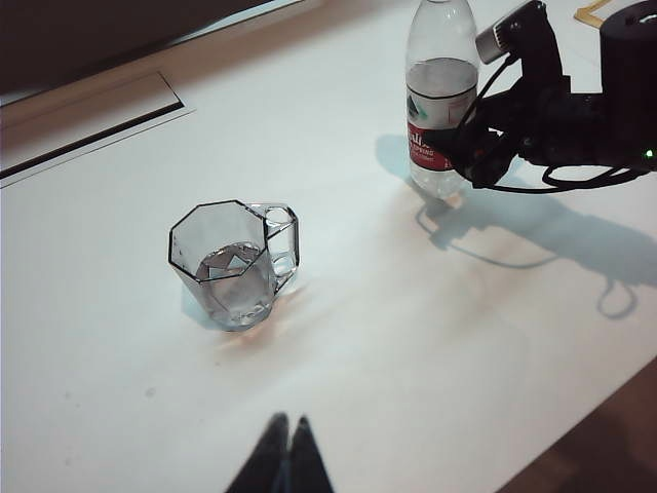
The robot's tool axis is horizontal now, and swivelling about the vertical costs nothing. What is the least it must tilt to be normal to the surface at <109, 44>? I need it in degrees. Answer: 9°
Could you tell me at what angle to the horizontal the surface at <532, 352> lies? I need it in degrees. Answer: 0°
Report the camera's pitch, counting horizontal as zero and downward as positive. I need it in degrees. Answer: 55°
